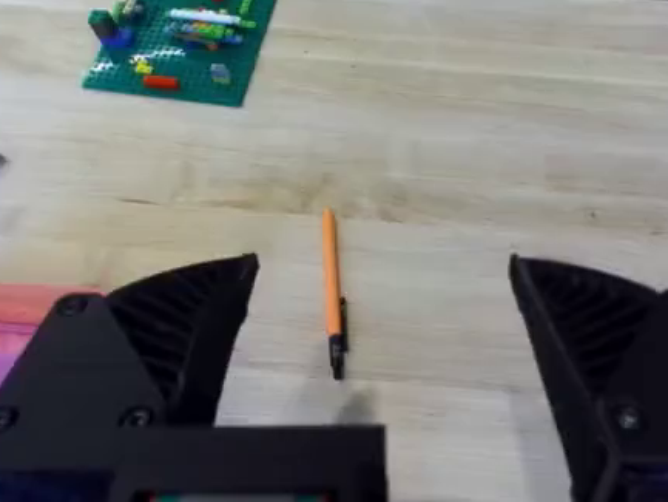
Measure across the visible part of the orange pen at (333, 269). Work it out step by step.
Real size ~ 14.3 cm
Edge pixels: (331, 210), (338, 378)
Apparent size = sqrt((338 - 331)**2 + (378 - 210)**2) = 168 px
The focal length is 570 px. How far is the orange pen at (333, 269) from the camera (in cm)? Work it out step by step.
Distance from the camera = focal length * real size / apparent size = 570 * 14.3 / 168 = 48.5 cm
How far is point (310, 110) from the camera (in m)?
0.552
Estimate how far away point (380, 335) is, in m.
0.445
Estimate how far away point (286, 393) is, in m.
0.422
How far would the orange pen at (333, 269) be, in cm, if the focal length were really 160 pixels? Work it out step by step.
Distance from the camera = focal length * real size / apparent size = 160 * 14.3 / 168 = 13.6 cm
